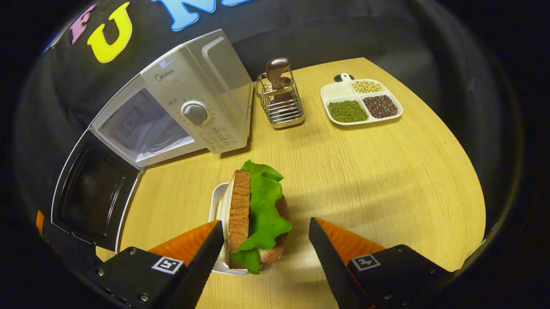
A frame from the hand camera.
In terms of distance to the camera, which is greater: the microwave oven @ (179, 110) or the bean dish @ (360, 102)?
The bean dish
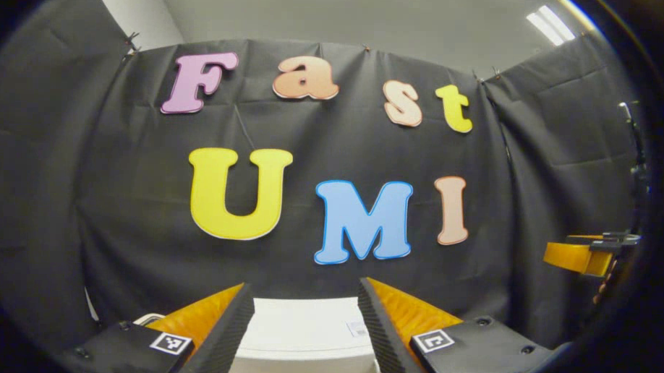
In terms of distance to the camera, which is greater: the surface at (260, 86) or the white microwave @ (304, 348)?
The surface at (260, 86)
